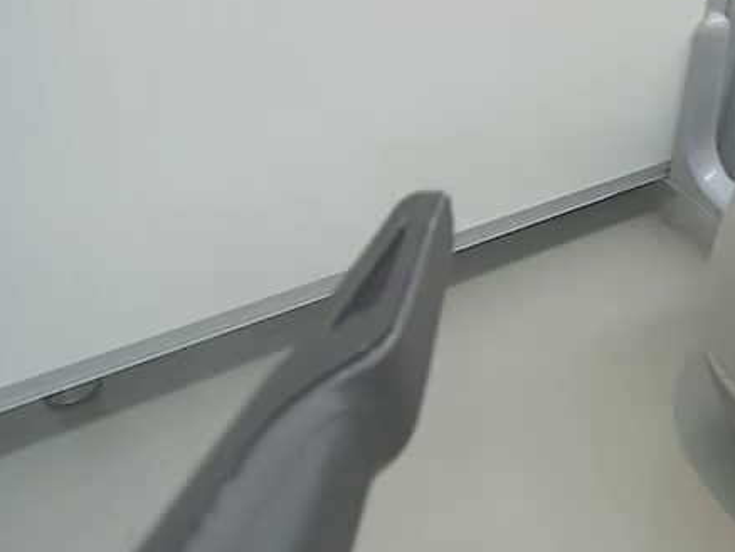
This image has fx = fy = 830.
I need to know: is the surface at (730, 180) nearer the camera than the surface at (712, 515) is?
No
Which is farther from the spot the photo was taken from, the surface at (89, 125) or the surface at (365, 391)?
The surface at (89, 125)
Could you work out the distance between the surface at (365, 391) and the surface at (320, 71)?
505 mm
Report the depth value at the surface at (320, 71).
563 mm
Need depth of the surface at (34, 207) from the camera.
547 mm
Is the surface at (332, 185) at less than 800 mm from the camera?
Yes
